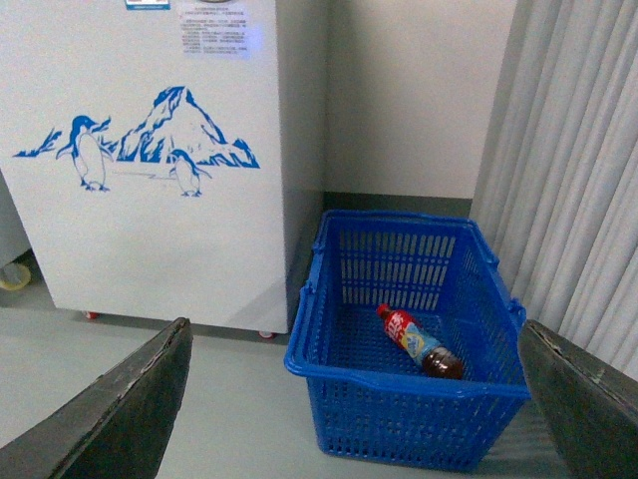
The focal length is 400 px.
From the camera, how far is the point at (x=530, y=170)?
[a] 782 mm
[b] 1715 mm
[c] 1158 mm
a
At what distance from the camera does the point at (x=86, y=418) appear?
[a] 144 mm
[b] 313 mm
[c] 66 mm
c
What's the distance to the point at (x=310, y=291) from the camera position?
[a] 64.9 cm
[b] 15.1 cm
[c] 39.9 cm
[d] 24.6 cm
a
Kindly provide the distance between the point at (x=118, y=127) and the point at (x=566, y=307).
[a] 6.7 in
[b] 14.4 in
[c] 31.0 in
c
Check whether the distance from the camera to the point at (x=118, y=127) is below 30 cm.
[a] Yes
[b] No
b
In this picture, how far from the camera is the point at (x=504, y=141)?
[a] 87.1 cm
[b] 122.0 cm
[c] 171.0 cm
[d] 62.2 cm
a
